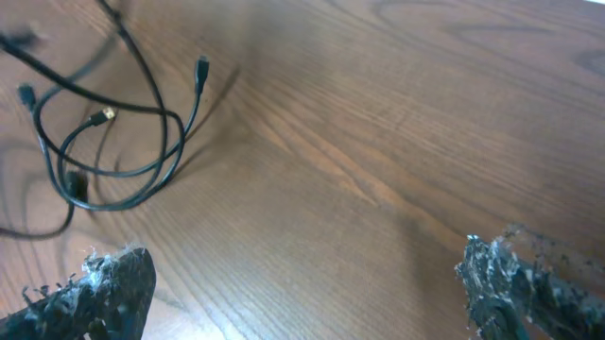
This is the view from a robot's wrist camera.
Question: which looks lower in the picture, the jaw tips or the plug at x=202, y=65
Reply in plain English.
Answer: The jaw tips are lower in the picture.

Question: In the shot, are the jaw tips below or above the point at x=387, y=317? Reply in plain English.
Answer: The jaw tips appear above the point at x=387, y=317 in the shot.

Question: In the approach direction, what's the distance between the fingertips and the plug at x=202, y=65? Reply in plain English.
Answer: Along the gripper's pointing direction, the plug at x=202, y=65 lies ahead of the fingertips by 374mm.

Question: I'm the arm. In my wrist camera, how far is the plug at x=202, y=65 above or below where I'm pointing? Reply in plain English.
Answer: From the hand camera's perspective, the plug at x=202, y=65 is offset from the gripper centerline by 25mm up.

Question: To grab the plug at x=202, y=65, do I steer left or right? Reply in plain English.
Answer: To grasp the plug at x=202, y=65, the jaws have to slide left.

